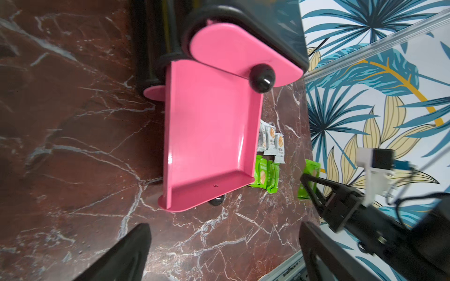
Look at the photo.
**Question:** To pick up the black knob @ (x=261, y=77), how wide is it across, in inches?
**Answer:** Approximately 1.1 inches

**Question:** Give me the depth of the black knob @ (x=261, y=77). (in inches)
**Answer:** Approximately 6.9 inches

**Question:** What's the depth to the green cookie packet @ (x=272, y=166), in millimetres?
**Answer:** Approximately 425 millimetres

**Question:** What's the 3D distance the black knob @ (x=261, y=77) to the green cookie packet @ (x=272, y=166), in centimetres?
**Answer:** Approximately 29.6 centimetres

